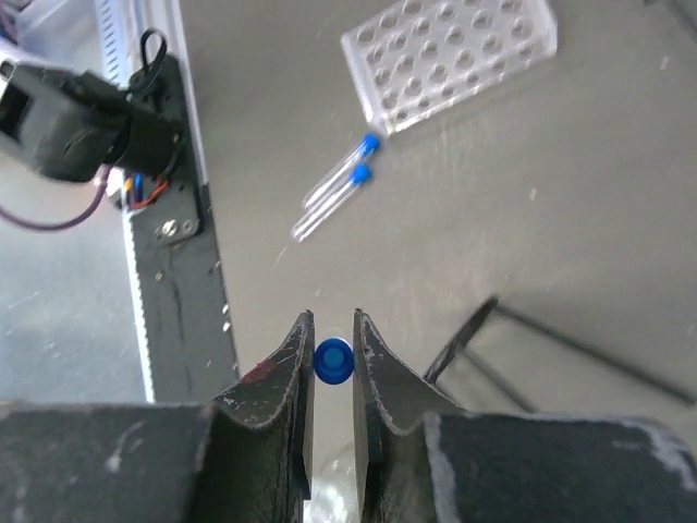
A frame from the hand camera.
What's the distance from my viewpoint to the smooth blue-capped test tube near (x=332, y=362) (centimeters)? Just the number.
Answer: 13.0
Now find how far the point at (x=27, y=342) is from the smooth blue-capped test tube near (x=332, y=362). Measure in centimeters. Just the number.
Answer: 60.1
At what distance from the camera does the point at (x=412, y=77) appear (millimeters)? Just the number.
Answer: 330
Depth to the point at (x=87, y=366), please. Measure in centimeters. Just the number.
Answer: 50.0
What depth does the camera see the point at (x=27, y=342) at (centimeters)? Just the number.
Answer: 55.6
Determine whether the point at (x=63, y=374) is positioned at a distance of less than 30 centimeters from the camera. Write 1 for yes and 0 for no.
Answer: 0
